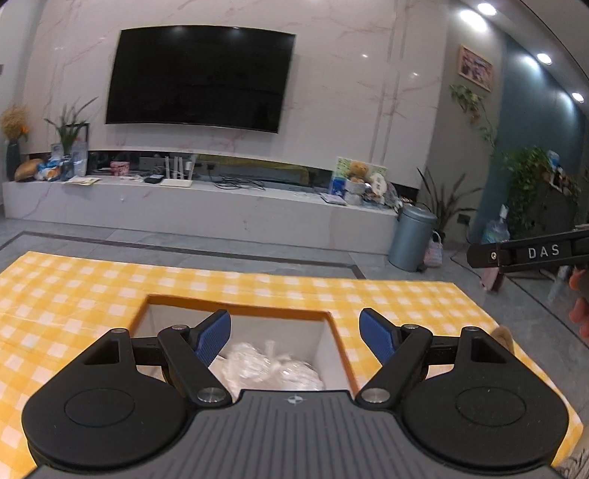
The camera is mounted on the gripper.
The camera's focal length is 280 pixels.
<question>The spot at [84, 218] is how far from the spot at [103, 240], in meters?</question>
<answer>Looks like 0.315 meters.</answer>
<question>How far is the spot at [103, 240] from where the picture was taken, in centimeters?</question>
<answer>137.4 centimeters, roughly.</answer>
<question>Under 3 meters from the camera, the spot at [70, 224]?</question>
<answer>yep</answer>
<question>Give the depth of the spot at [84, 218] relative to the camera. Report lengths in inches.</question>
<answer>Close to 58.0 inches.</answer>
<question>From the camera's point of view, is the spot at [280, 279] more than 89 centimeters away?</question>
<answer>nope</answer>
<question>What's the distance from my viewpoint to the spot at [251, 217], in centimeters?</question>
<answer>Around 167.4 centimeters.</answer>
